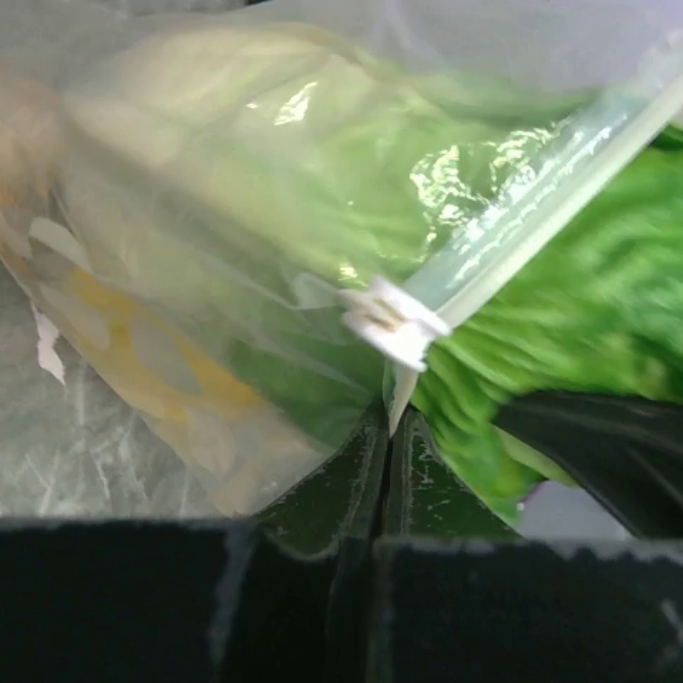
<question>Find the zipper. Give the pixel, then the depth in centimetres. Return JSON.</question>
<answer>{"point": [548, 171], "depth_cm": 11.3}</answer>
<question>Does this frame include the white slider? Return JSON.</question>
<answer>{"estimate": true}</answer>
